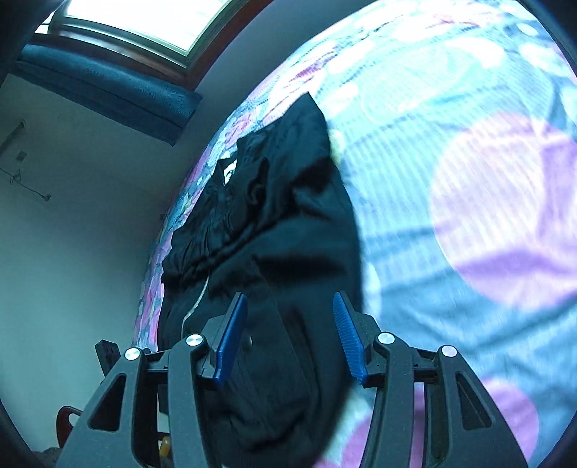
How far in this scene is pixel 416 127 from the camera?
0.144m

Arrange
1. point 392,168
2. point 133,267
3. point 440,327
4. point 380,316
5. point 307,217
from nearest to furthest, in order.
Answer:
point 440,327, point 380,316, point 392,168, point 307,217, point 133,267

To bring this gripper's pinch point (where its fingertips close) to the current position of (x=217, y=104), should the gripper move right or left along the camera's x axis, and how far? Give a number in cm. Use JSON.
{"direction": "left", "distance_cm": 31.9}

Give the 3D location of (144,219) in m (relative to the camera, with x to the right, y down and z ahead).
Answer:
(-0.958, -0.138, 1.236)

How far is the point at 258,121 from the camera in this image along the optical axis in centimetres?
42.3

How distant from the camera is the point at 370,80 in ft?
0.677

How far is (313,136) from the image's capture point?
0.213 metres

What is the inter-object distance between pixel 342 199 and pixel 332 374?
0.127 meters

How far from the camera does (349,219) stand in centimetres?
15.9

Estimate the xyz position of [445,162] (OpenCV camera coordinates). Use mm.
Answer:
(104, -52, 117)

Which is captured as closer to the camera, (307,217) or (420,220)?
(420,220)

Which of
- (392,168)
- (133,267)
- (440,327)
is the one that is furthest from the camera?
(133,267)

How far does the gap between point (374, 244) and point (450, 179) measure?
0.068 m

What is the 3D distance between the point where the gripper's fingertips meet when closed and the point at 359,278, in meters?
0.045

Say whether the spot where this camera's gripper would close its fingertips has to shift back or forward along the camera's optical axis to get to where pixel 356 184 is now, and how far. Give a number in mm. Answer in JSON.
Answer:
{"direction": "forward", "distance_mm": 47}

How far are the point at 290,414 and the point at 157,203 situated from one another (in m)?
1.560

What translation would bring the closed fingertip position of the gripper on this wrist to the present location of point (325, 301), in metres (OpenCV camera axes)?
(0.022, 0.004, 0.014)

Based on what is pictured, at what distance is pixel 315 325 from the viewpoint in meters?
0.140

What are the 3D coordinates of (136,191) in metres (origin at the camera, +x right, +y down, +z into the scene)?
(-1.051, -0.334, 1.226)

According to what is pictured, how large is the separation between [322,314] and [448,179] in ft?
0.400

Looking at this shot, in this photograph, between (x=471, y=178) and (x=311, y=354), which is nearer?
(x=471, y=178)

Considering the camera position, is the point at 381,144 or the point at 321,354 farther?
the point at 381,144

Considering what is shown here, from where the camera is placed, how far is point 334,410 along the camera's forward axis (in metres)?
0.105

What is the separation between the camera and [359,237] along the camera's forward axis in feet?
0.495

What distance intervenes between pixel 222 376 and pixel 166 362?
2.3 cm

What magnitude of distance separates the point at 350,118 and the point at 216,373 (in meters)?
0.248

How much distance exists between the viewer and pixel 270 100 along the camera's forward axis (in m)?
0.423
